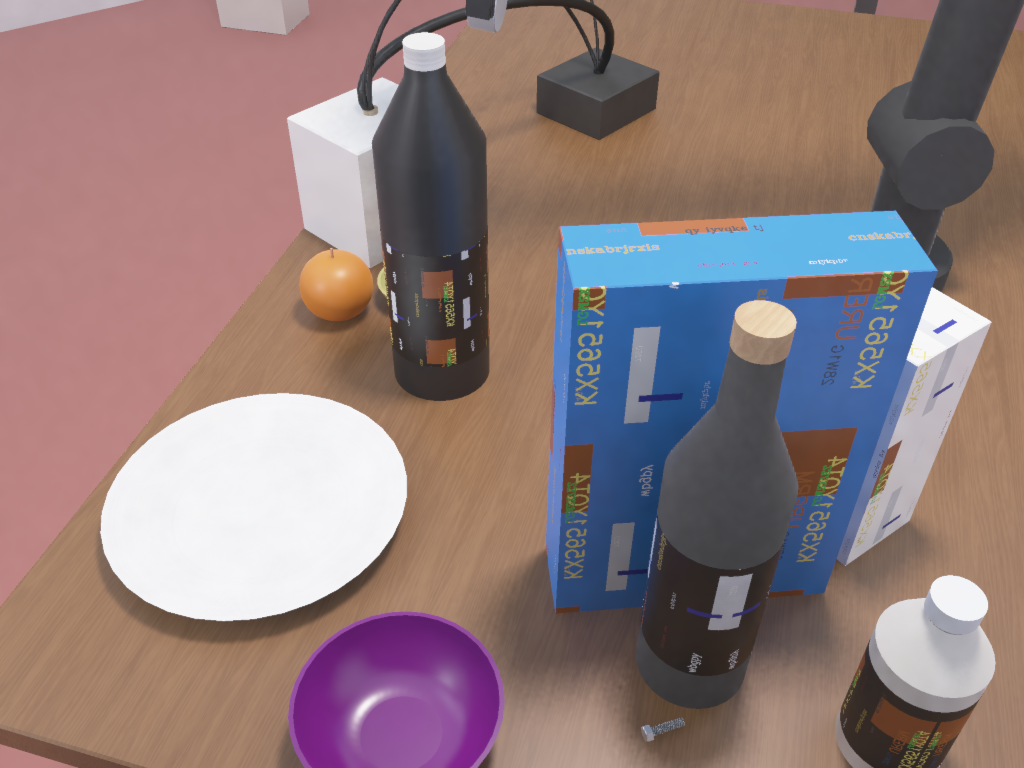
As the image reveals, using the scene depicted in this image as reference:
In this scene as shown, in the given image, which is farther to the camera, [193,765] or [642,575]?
[642,575]

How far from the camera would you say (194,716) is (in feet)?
2.174

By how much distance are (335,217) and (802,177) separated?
551 millimetres

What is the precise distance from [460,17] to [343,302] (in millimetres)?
330

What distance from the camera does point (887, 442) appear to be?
2.196 ft

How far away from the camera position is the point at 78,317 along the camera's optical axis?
196.5cm

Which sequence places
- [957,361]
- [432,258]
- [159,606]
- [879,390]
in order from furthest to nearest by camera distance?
[432,258], [159,606], [957,361], [879,390]

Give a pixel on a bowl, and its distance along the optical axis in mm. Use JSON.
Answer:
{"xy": [397, 696], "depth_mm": 670}

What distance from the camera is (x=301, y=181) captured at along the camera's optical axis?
104.8cm

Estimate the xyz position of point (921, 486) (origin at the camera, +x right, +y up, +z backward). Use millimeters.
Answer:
(311, -78, -760)

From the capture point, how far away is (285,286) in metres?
1.018

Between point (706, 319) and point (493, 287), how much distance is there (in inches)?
19.19

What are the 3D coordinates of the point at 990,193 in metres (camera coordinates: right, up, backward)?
(0.553, 0.220, -1.157)

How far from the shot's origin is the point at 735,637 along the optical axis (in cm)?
61.7

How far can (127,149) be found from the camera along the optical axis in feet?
8.073

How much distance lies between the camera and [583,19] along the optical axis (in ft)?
5.018

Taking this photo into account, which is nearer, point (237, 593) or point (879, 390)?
point (879, 390)

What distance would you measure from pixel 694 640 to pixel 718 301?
0.710 ft
